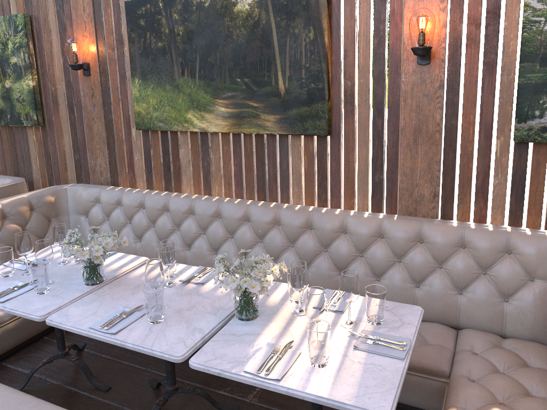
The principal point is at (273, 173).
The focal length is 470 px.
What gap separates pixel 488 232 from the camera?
2700 millimetres

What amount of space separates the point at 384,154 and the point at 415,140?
0.23 metres

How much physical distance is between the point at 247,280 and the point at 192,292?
0.57m

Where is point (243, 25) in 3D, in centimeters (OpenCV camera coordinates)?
(-20, -101, 324)

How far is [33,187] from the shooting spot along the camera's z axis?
4.64m

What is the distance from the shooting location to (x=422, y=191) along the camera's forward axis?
9.82ft

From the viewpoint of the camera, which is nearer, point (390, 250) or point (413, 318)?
point (413, 318)

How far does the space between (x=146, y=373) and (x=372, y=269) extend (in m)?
1.52

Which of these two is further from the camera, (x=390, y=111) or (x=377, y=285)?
(x=390, y=111)

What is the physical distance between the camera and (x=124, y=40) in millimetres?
3821

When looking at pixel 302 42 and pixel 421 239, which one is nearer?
pixel 421 239

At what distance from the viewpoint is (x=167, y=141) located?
3809 millimetres

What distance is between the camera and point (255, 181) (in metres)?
3.55

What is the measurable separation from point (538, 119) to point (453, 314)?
47.0 inches

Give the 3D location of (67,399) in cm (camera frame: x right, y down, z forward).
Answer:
(-117, 128, 267)

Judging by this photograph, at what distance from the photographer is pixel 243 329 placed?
6.78 ft

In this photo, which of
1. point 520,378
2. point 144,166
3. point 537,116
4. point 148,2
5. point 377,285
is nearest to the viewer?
point 377,285

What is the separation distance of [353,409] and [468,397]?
860 millimetres

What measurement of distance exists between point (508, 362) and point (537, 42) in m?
1.67

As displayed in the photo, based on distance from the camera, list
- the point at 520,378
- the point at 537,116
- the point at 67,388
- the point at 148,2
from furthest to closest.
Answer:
the point at 148,2 > the point at 67,388 > the point at 537,116 > the point at 520,378

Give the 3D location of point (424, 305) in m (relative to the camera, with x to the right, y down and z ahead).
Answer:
(0.90, 0.78, 2.80)

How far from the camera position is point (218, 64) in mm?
3380

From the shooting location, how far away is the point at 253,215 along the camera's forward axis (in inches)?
131
